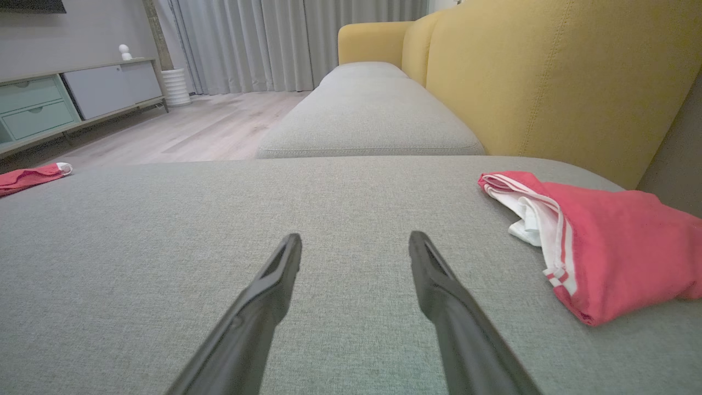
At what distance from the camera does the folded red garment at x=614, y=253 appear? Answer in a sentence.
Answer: From the lens, the folded red garment at x=614, y=253 is about 0.199m away.
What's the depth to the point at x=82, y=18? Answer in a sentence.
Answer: The point at x=82, y=18 sits 2.059m from the camera.
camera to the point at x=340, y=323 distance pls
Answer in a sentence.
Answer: In this image, the depth of the point at x=340, y=323 is roughly 0.182m.
